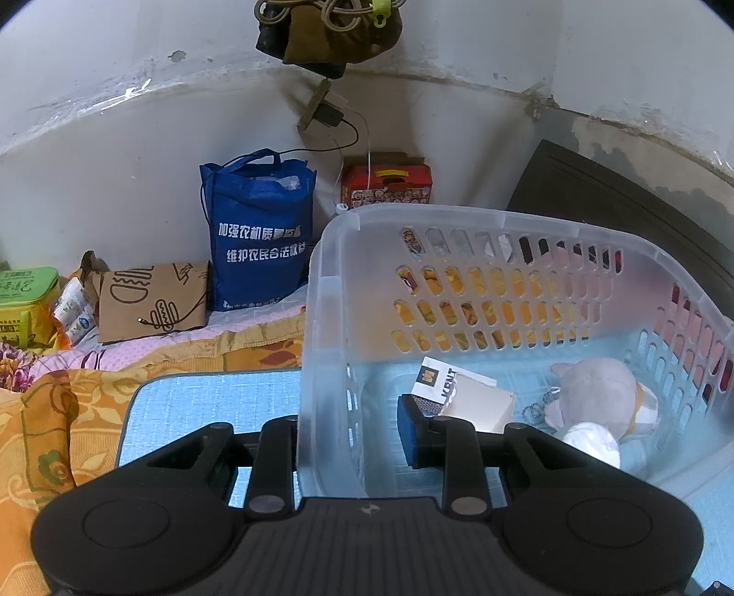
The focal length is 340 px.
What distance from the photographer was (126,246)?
68.4cm

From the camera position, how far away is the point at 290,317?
27.34 inches

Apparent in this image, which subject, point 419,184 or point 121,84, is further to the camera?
point 419,184

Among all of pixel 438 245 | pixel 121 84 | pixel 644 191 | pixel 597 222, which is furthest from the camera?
pixel 597 222

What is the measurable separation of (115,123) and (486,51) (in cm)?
100.8

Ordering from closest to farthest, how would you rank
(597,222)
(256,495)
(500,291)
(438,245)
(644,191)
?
(256,495) → (438,245) → (500,291) → (644,191) → (597,222)

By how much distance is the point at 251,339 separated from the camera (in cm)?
64.2

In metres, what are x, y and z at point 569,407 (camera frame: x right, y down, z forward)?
(0.130, 0.052, 0.185)

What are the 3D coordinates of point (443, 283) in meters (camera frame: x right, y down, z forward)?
(0.050, -0.027, 0.214)

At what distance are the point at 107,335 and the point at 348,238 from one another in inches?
30.05

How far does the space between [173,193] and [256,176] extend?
0.213 metres

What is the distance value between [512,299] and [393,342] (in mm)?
93

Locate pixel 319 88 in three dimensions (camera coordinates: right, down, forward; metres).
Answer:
(-0.104, -0.538, 0.635)

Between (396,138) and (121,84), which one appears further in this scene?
(396,138)

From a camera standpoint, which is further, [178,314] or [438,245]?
[178,314]

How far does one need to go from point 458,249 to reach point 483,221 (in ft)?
0.078

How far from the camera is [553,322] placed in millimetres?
243

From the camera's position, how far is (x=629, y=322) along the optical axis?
234mm

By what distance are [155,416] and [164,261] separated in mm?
698

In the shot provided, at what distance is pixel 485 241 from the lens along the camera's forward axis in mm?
202

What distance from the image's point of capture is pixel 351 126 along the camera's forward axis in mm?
755

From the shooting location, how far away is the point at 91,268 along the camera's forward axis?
24.93 inches

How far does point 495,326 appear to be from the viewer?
0.237 m
